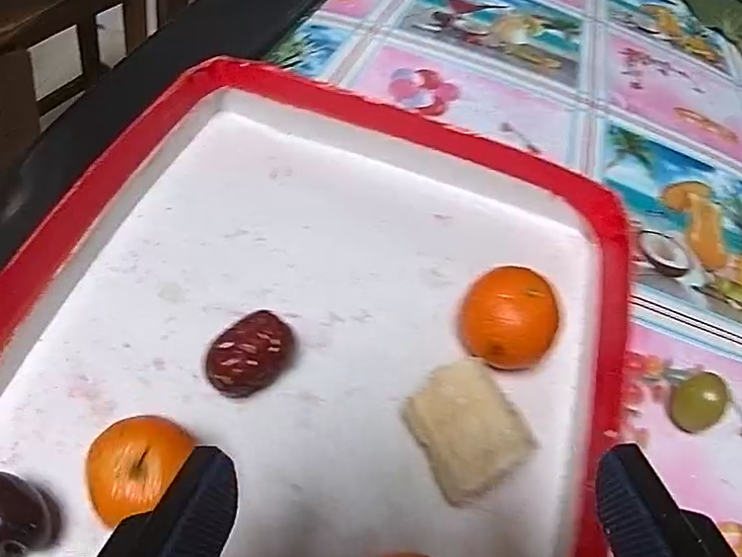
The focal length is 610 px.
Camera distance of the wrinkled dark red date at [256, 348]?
186mm
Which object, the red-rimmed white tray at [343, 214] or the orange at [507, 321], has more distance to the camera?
The red-rimmed white tray
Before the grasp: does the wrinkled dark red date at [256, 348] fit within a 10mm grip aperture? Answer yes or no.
No
